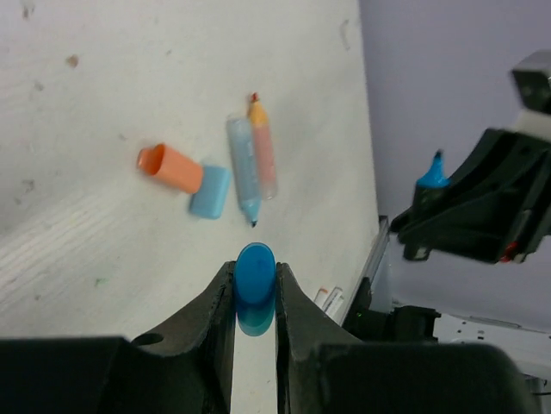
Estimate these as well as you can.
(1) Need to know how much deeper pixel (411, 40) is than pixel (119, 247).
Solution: 38.8 centimetres
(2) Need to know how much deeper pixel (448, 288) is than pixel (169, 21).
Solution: 63.8 centimetres
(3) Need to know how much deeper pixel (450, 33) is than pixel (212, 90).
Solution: 29.3 centimetres
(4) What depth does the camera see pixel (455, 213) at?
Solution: 26.2 centimetres
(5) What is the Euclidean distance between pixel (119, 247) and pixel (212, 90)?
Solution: 14.5 centimetres
